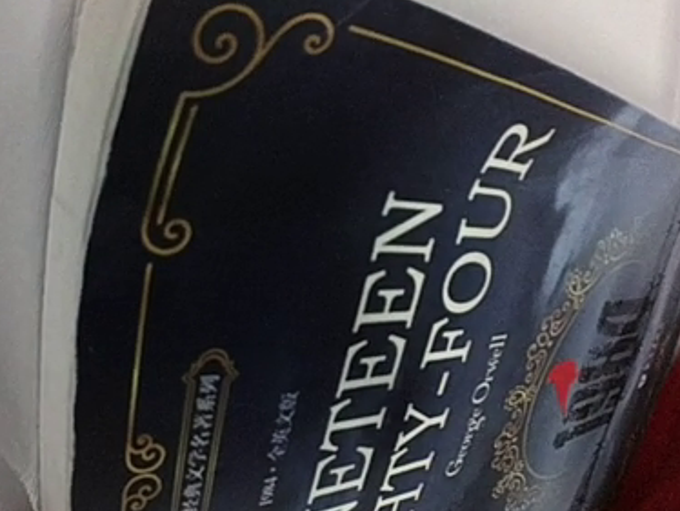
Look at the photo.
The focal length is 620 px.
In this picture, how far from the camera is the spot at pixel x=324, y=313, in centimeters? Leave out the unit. 9.5
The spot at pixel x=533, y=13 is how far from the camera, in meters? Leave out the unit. 0.143
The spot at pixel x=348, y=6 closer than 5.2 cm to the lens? No
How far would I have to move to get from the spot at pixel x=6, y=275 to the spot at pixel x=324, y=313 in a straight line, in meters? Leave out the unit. 0.049
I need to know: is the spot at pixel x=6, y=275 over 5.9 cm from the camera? Yes
